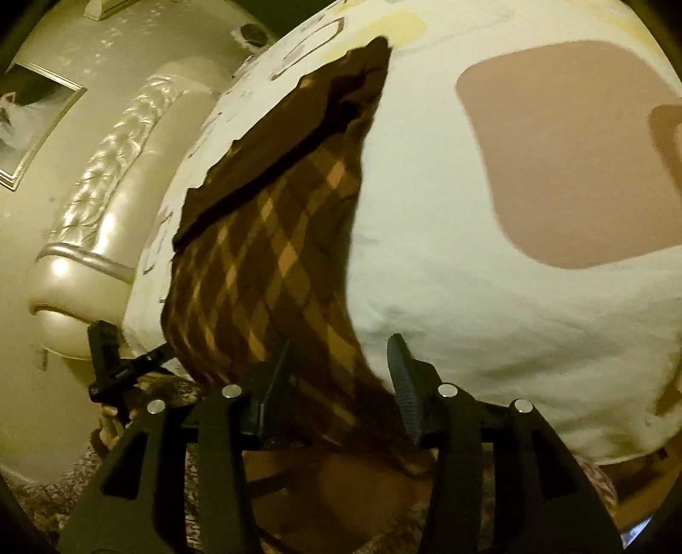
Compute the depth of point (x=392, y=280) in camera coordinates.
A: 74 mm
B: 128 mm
B
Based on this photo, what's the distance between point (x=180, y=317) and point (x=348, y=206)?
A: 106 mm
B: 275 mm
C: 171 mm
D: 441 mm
B
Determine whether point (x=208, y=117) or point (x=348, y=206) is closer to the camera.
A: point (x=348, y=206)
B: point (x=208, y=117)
A
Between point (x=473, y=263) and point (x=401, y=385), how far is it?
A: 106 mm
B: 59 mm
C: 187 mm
B
